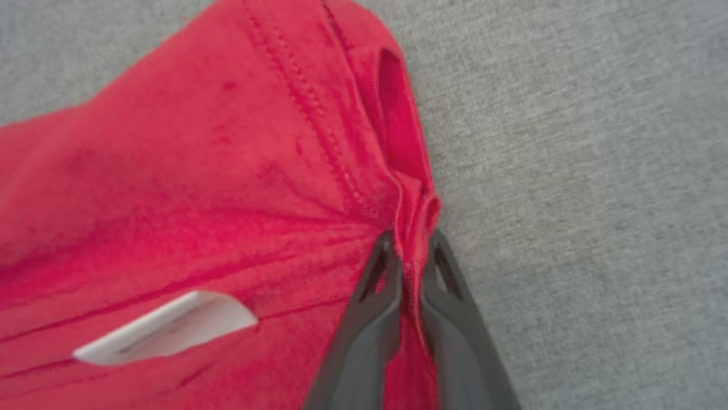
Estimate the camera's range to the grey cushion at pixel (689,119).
Roughly 9.5cm from the viewpoint.
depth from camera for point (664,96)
9.6cm from the camera.
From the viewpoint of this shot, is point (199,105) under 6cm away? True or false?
false
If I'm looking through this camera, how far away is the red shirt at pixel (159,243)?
Somewhere near 11.3cm.
